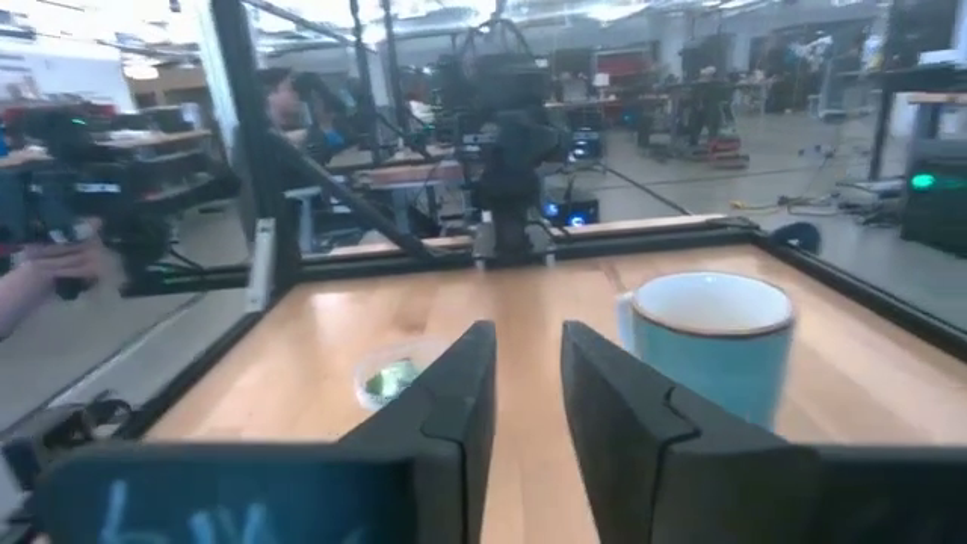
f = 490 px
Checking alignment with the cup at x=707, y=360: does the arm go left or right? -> right
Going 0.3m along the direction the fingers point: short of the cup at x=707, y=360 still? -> no
